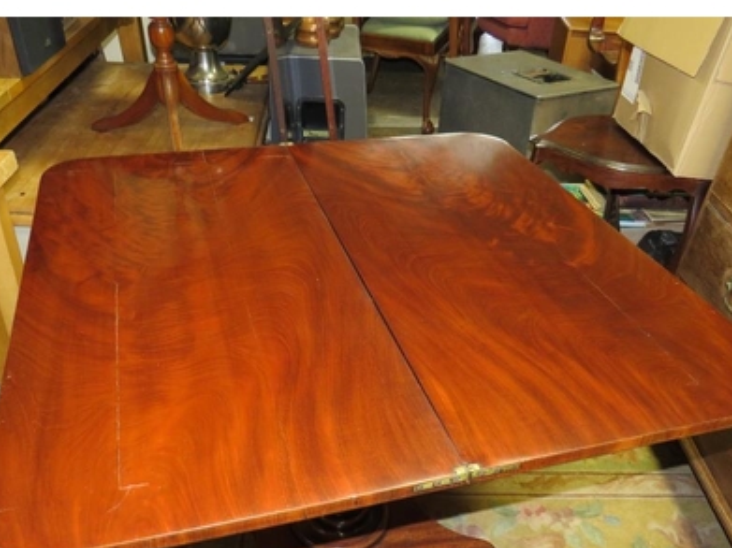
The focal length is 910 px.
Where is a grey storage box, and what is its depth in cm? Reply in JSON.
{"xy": [519, 96], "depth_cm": 229.2}
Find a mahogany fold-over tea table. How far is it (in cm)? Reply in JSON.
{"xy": [332, 360], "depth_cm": 112.7}
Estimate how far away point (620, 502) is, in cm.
170.8
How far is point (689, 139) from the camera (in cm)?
164.1
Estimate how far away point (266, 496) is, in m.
0.977
